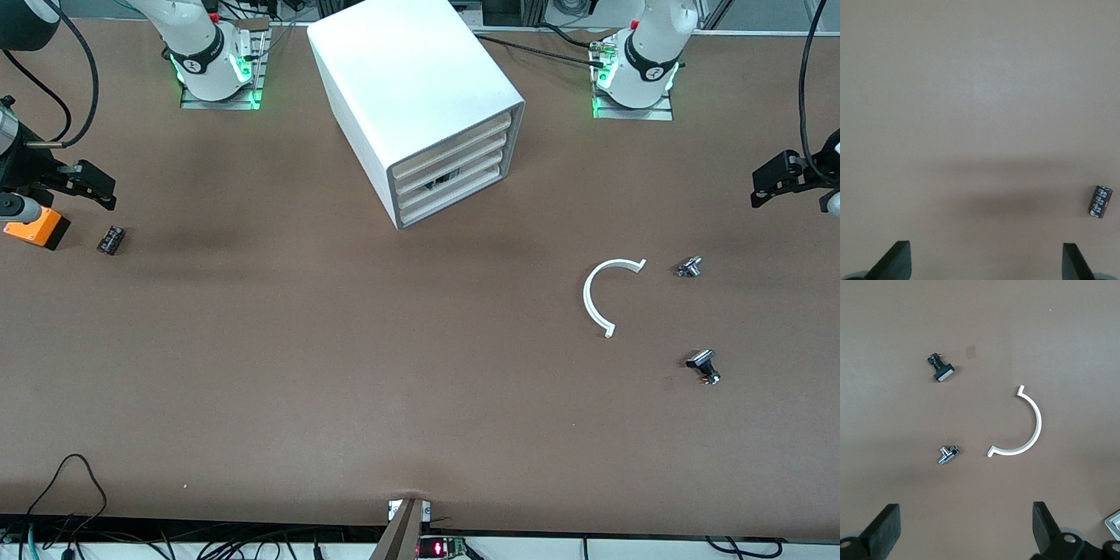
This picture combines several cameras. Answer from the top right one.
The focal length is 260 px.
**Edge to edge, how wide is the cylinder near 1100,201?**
34 millimetres.

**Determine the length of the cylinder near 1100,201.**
63 millimetres.

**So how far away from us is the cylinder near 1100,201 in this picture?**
516 millimetres.

